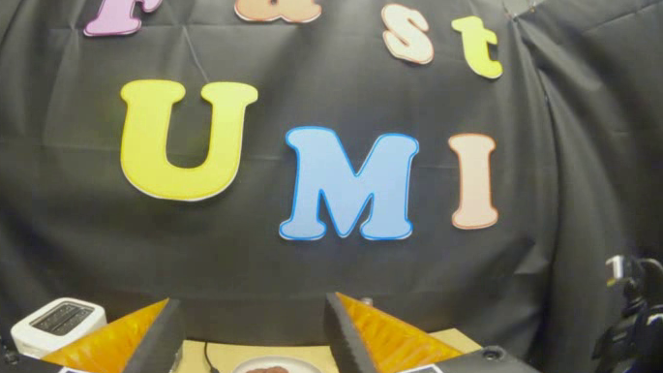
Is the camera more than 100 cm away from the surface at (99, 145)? nope
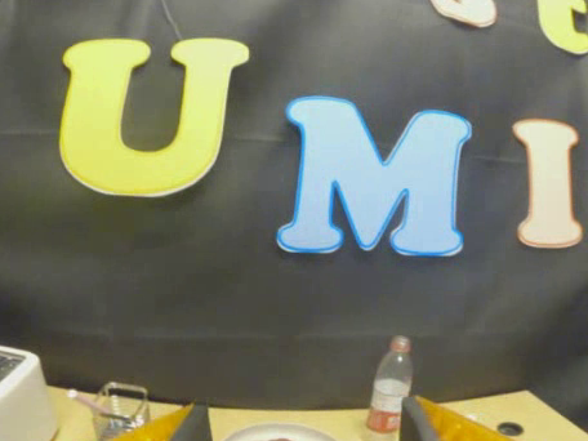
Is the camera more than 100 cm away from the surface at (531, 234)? nope
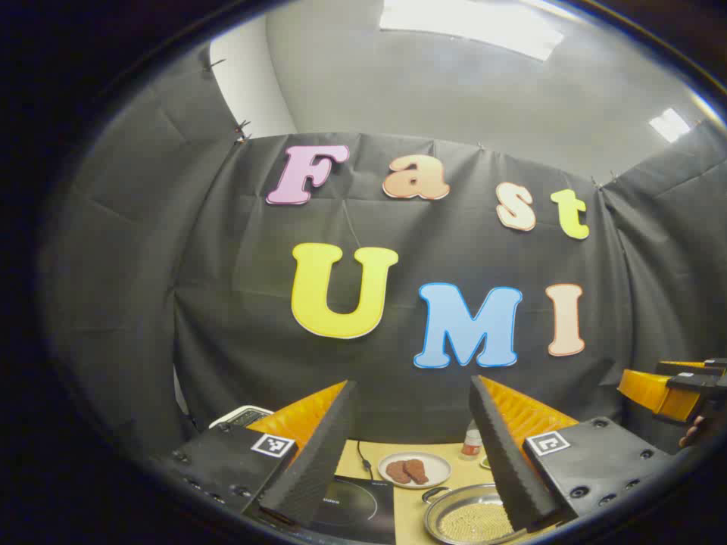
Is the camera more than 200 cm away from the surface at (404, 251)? nope
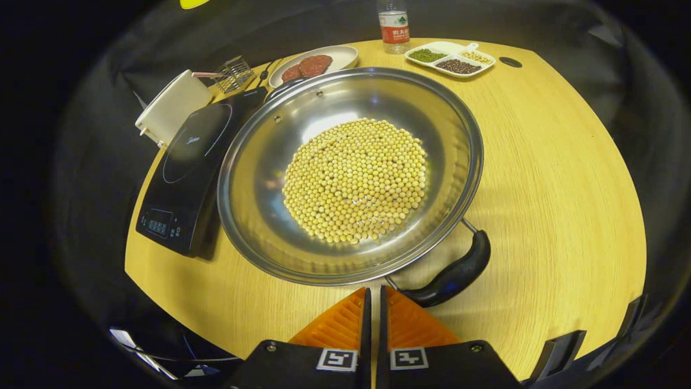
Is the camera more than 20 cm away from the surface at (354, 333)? nope
